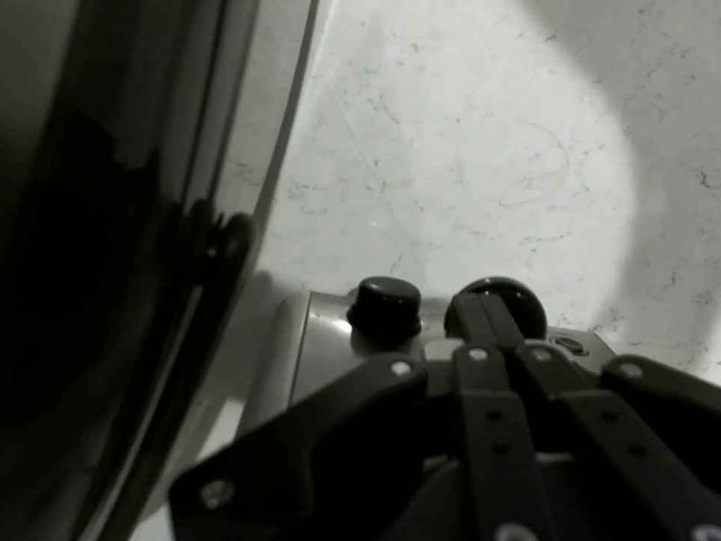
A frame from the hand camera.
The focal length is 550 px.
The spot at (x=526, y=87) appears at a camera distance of 23.7 centimeters.
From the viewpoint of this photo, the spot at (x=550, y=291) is 26.8 centimeters away.
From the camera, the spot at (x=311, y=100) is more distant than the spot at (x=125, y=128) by 16.2 centimeters.
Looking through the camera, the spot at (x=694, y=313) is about 27.3 centimeters away.
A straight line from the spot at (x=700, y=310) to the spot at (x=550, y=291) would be 7.8 centimeters long.
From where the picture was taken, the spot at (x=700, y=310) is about 27.3 centimeters away.
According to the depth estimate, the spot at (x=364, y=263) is 26.2 centimeters from the camera.
